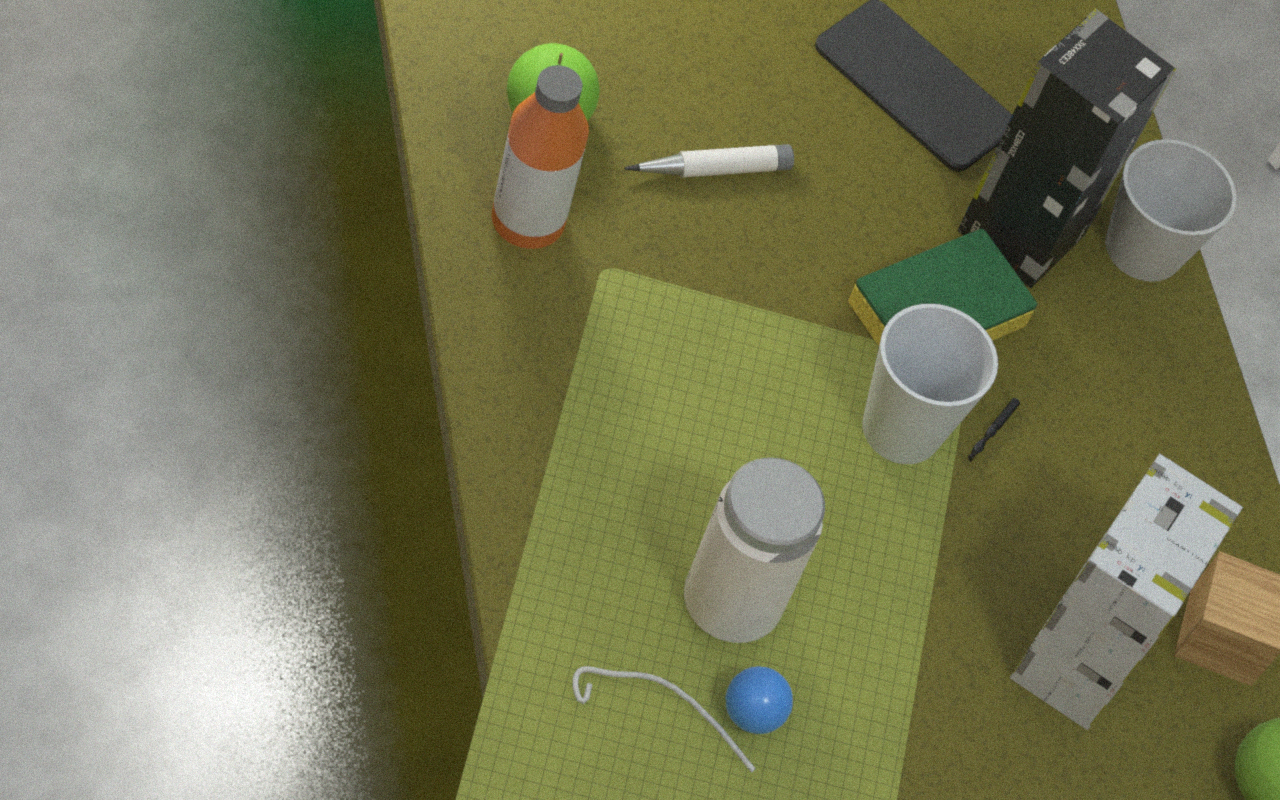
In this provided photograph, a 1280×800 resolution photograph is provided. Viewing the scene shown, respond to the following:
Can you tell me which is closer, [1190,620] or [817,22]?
[1190,620]

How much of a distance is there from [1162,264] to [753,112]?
0.320m

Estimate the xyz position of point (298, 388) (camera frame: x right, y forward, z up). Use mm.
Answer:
(-329, 2497, 11)

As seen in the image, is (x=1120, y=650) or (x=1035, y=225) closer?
(x=1120, y=650)

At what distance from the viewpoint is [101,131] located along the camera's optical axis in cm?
261.5

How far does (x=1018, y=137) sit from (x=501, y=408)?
1.328ft

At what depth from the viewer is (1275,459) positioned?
8.704 ft

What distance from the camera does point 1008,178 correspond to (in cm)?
182.9

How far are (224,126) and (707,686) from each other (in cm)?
117.6

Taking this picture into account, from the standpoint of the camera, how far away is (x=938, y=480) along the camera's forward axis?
178.5cm

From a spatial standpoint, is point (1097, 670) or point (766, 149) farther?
point (766, 149)

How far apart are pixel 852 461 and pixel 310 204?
3.245ft

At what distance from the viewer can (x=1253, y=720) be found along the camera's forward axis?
5.673 feet

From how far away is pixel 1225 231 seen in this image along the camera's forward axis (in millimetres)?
2800

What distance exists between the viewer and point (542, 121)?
1725 millimetres

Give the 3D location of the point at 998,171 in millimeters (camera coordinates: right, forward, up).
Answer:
(254, 1831, 162)

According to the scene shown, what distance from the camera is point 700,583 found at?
1.656 meters
